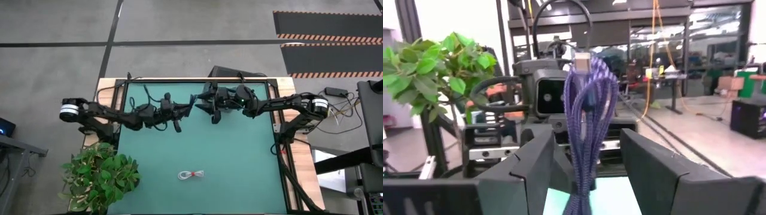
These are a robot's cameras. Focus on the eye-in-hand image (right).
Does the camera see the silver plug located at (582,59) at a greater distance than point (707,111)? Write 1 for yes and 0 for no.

0

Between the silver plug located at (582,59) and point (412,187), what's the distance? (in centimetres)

8.7 centimetres

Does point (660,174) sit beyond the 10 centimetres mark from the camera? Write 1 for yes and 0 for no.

0

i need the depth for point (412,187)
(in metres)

0.034 metres

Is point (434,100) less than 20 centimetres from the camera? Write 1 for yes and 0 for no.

0

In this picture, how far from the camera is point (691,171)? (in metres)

0.061 metres

